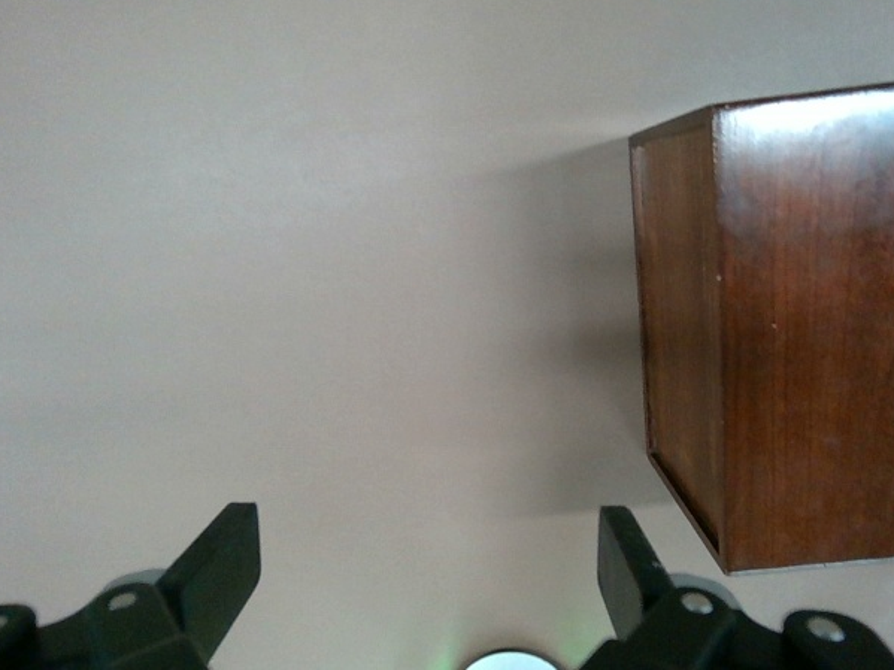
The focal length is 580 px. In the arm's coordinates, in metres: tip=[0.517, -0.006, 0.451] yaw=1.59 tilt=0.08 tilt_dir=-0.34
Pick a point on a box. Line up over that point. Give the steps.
Box: pixel (785, 211)
Spot straight below the gripper: (467, 304)
Error right in the image ≈ 0.220 m
Error up in the image ≈ 0.091 m
Image right, in the arm's axes = (cos(yaw), sin(yaw)) = (cos(1.59), sin(1.59)) = (-0.019, 1.000)
Image up, in the arm's axes = (-sin(yaw), cos(yaw)) = (-1.000, -0.019)
Move = error right · image right + error up · image up = 0.220 · (-0.019, 1.000) + 0.091 · (-1.000, -0.019) = (-0.095, 0.218) m
New position = tip + move = (0.517, -0.006) + (-0.095, 0.218) = (0.422, 0.212) m
Length of the move = √((-0.095)² + 0.218²) = 0.238 m
Already lined up (within 0.02 m)? 0.238 ≥ 0.02, so no
